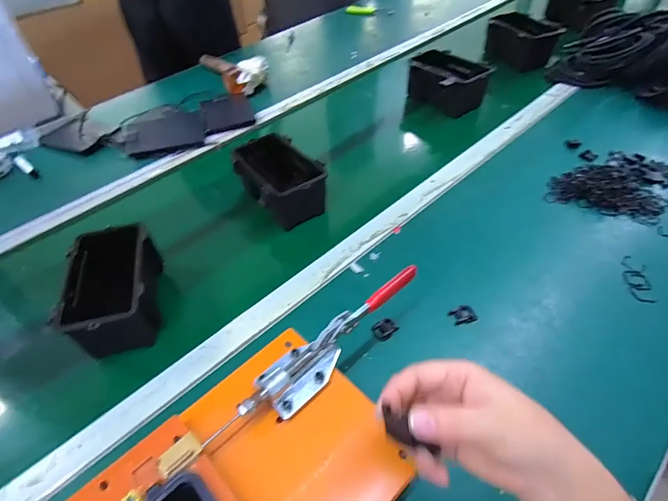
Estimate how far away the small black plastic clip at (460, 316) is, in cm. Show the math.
Opposite edges: (454, 323), (475, 311)
True size ~ 3.1 cm
Size in the image = sqrt((475 - 454)**2 + (323 - 311)**2) = 24 px
Focal length ~ 380 px
Depth = focal length * true size / size in the image = 380 * 3.1 / 24 = 49.1 cm
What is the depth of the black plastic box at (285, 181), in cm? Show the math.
Opposite edges: (249, 140), (320, 215)
True size ~ 17.6 cm
Size in the image = sqrt((320 - 249)**2 + (215 - 140)**2) = 103 px
Depth = focal length * true size / size in the image = 380 * 17.6 / 103 = 64.9 cm
